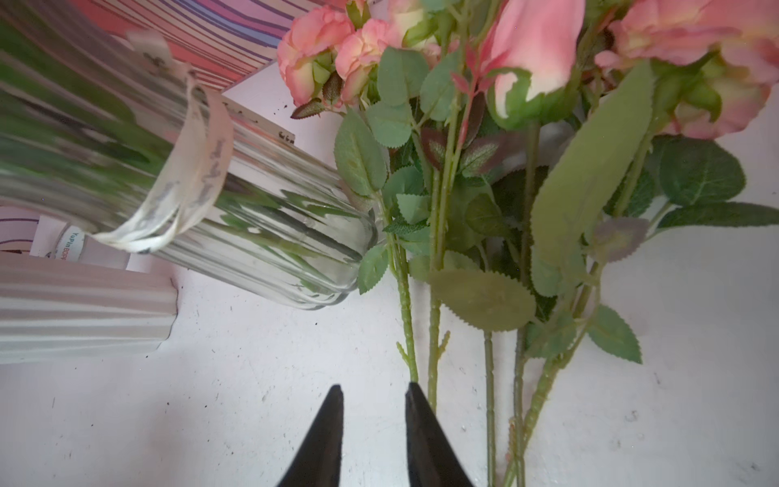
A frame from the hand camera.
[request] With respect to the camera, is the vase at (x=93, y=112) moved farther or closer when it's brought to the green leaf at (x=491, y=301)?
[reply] farther
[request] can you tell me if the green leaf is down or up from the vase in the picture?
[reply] down
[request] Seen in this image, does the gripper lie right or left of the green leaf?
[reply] left
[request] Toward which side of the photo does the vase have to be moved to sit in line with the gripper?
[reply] right
